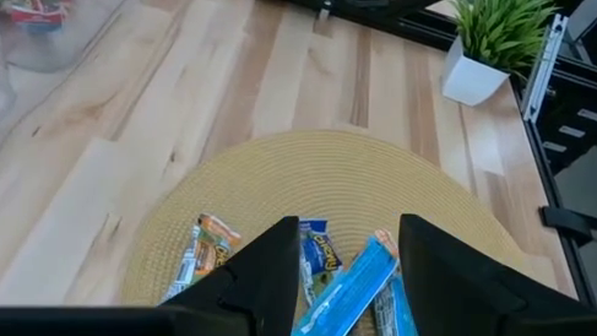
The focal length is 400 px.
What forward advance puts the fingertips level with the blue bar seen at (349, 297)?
Around 5.7 in.
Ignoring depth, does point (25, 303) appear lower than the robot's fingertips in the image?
Yes.
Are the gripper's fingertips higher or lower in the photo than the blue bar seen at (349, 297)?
Higher.
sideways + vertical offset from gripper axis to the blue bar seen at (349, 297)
0.5 in to the right; 5.3 in down.
